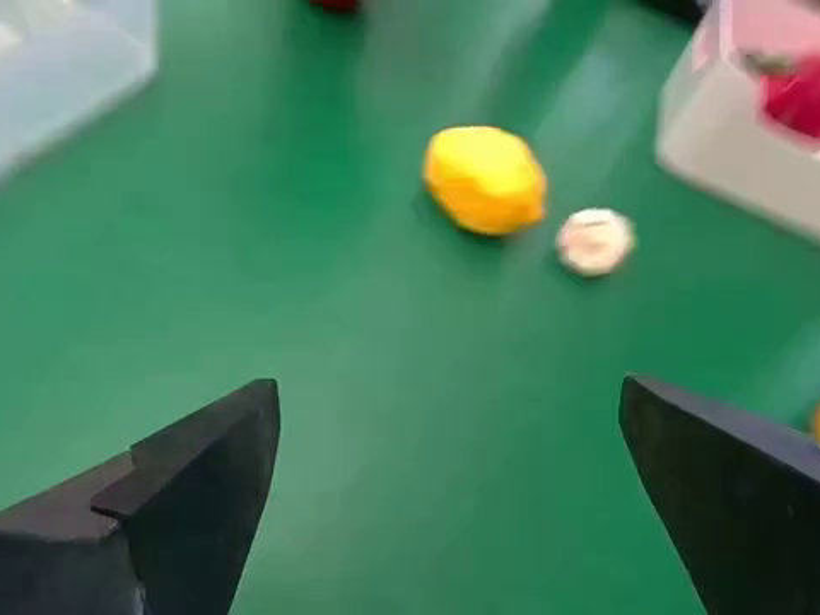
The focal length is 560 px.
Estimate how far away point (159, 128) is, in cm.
29.7
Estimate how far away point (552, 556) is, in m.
0.228
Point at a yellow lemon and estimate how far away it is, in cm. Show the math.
Location: (484, 171)
Opposite edges: (426, 181), (545, 181)
Size in the image = 545 - 426 = 119 px
Actual size ≈ 6.3 cm
Depth = focal length × actual size / size in the image = 560 × 6.3 / 119 = 29.6 cm
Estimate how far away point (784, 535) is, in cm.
6.6
